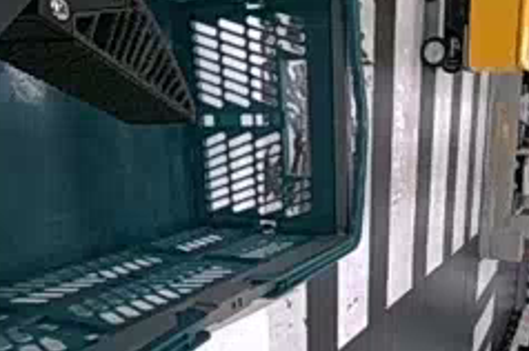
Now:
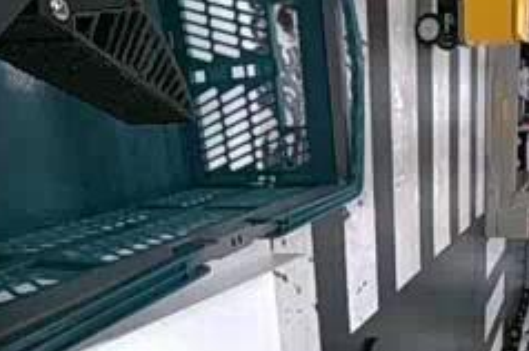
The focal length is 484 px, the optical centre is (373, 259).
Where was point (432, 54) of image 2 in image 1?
[436, 77]
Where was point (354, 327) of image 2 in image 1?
[342, 344]
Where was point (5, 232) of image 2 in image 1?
[10, 274]
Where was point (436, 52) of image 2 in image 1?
[440, 75]
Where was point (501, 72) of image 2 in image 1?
[503, 98]
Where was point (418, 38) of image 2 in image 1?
[424, 61]
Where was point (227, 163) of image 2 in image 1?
[230, 205]
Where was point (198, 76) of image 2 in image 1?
[208, 120]
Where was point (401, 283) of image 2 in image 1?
[391, 300]
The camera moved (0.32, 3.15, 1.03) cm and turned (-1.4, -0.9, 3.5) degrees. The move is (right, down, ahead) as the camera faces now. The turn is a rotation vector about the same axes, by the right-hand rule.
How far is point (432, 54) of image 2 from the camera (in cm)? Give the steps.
Same point in image 1: (436, 77)
Lens distortion: small
Corrected for the turn = (436, 77) rotated by (1.4, 0.9, -3.5) degrees = (433, 59)
Shift in y = 59 - 54 = 5 px, too small to triangulate
Depth by eye ≈ 363.5 cm
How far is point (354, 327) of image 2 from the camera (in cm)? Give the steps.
Same point in image 1: (342, 344)
Lens distortion: small
Corrected for the turn = (342, 344) rotated by (1.4, 0.9, -3.5) degrees = (355, 333)
Shift in y = 333 - 327 = 6 px, too small to triangulate
Depth by eye ≈ 261.7 cm
